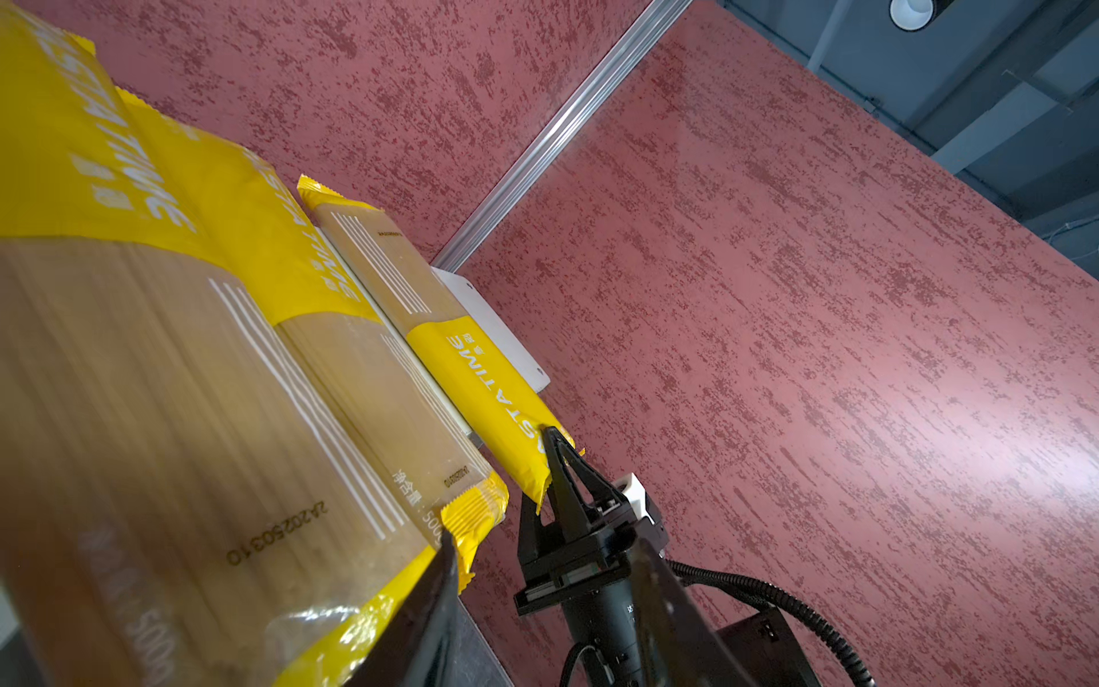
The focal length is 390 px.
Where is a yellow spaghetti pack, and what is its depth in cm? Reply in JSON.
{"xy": [486, 387], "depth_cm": 28.4}
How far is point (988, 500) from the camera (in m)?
0.496
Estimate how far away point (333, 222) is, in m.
0.278
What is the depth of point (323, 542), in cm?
10.7
